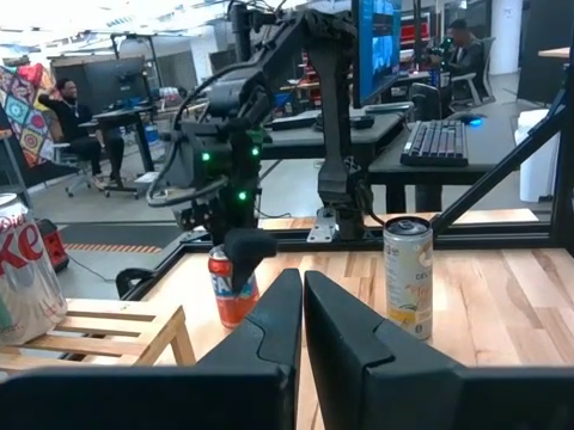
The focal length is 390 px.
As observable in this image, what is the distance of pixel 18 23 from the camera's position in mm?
4427

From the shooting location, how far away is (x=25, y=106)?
4.53m

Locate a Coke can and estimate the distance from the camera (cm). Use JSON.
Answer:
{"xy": [6, 269], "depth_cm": 29.5}

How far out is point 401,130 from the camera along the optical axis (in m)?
1.33

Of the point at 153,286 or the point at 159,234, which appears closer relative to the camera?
the point at 153,286

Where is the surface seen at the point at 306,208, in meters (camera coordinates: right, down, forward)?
(0.152, -0.051, 3.109)

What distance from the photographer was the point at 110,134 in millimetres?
4043

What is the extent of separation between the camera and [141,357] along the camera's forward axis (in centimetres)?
29.2

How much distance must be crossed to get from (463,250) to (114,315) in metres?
0.60

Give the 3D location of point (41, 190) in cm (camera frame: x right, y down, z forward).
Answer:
(-329.6, -32.9, 499.3)

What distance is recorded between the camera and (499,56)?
14.941 feet

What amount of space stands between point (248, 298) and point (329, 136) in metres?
0.32

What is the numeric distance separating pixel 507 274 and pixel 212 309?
47.6 centimetres

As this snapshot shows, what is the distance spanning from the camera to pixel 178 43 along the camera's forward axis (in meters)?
5.06

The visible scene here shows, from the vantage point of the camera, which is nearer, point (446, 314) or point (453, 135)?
point (446, 314)

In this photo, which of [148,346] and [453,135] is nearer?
[148,346]

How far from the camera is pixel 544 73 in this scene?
3.95m

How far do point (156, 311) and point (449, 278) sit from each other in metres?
0.48
